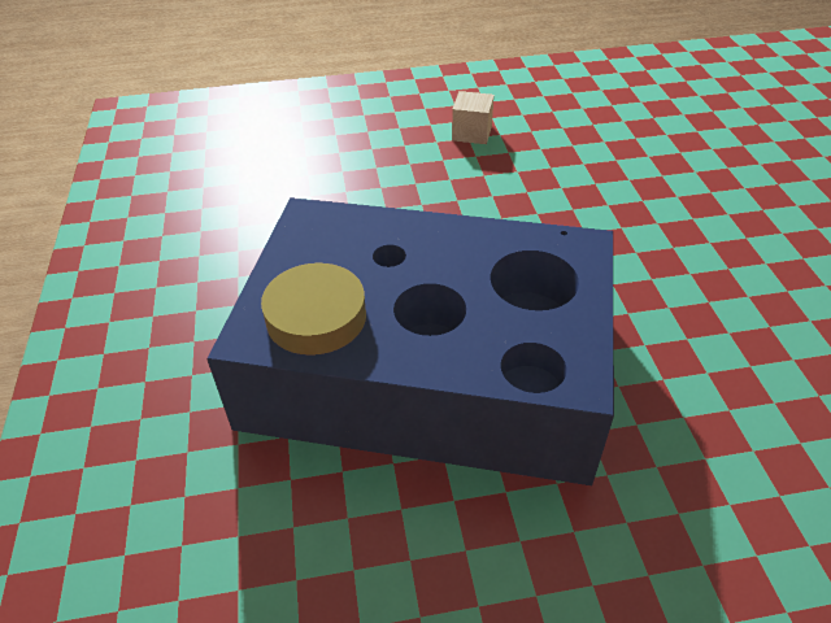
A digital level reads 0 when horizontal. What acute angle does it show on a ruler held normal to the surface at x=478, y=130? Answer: 0°
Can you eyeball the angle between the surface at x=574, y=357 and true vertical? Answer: 90°
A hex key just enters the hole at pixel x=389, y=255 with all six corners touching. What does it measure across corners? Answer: 0.02 metres
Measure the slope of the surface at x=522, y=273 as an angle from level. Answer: 90°
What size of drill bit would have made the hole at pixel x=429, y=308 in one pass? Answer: 0.04 metres
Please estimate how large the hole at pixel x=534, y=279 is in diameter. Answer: 0.05 metres
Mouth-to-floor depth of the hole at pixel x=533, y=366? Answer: 0.02 metres
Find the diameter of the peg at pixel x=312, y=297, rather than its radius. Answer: 0.05 metres
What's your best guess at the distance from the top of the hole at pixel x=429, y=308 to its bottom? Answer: 0.03 metres
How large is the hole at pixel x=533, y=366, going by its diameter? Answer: 0.03 metres
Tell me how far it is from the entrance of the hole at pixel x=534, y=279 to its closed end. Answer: 0.03 metres
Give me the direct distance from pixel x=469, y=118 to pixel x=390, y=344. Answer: 0.30 metres
